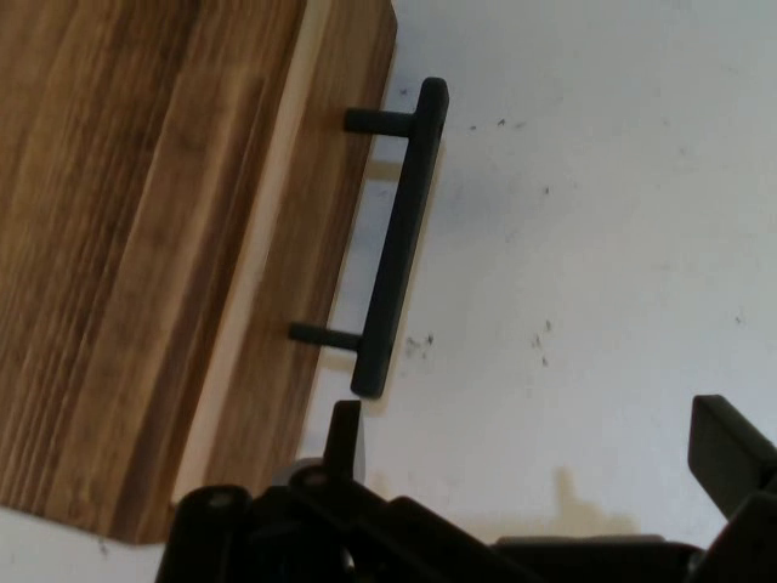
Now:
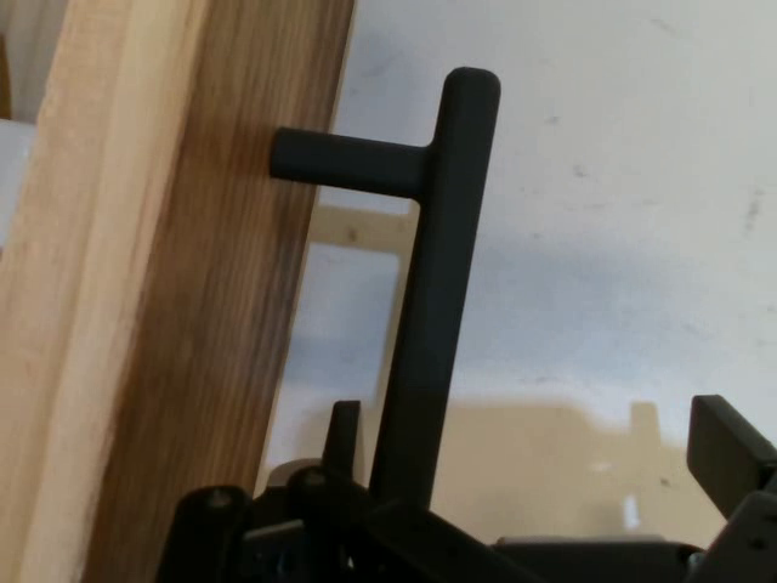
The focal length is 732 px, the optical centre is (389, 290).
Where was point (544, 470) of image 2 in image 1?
[663, 314]
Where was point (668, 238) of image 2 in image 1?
[736, 186]
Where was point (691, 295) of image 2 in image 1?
[750, 217]
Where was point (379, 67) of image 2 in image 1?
[562, 97]
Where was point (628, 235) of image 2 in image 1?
[712, 185]
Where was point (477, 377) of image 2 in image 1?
[623, 265]
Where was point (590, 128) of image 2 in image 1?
[689, 127]
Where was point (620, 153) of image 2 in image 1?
[708, 140]
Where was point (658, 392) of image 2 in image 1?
[730, 271]
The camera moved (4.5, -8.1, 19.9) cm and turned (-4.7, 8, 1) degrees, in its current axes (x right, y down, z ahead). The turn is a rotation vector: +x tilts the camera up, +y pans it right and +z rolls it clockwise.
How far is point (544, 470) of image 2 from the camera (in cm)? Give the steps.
Same point in image 1: (663, 314)
Lens distortion: small
Without the rotation = (663, 314) rotated by (4.7, -8, -1) degrees = (552, 250)
Parallax in y = 250 − 470 = -220 px
Pixels from centre = 250 − 290 = -40 px
Depth = (focal length × move down − pixels from centre × move ahead) / parallax = (732 × (-8.1) − (-40) × 19.9) / (-220) = (-5929.2 − (-796)) / (-220) = -5133.2 / (-220) = 23.3 cm
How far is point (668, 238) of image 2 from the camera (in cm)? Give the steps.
Same point in image 1: (736, 186)
Lens distortion: small
Without the rotation = (736, 186) rotated by (4.7, -8, -1) degrees = (620, 126)
Parallax in y = 126 − 238 = -112 px
Pixels from centre = 126 − 290 = -164 px
Depth = (focal length × move down − pixels from centre × move ahead) / parallax = (732 × (-8.1) − (-164) × 19.9) / (-112) = (-5929.2 − (-3263.6)) / (-112) = -2665.6 / (-112) = 23.8 cm
